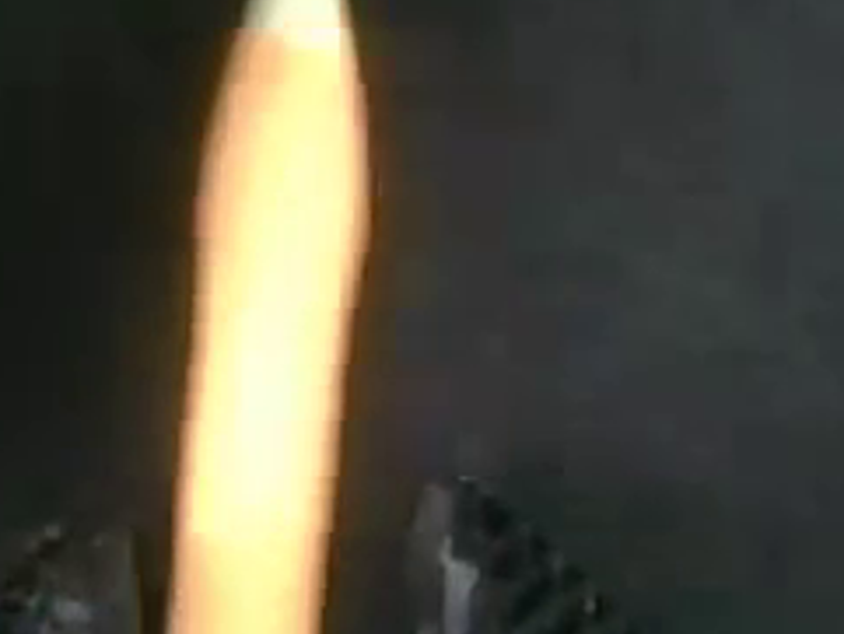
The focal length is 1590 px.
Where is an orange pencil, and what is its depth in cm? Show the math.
Pixel: (278, 225)
Opposite edges: (172, 570), (322, 587)
Size in pixels = sqrt((322 - 172)^2 + (587 - 570)^2) = 151 px
Real size: about 1.1 cm
Depth = focal length * real size / size in pixels = 1590 * 1.1 / 151 = 11.6 cm
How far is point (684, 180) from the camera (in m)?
0.120
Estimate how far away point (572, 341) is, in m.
0.123
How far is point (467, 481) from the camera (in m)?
0.125
